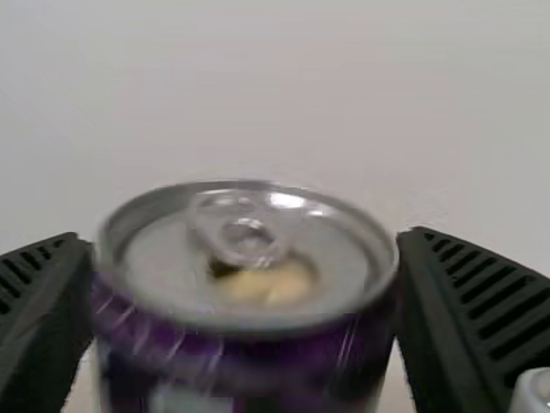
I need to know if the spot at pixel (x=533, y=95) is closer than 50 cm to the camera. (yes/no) Yes
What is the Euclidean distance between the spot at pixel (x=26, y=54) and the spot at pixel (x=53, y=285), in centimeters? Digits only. 15.4
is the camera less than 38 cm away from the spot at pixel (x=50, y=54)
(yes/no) Yes
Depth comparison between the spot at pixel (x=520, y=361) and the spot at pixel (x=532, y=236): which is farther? spot at pixel (x=532, y=236)
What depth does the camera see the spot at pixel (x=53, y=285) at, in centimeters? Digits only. 9.9
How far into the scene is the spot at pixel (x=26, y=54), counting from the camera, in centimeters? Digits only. 21.5
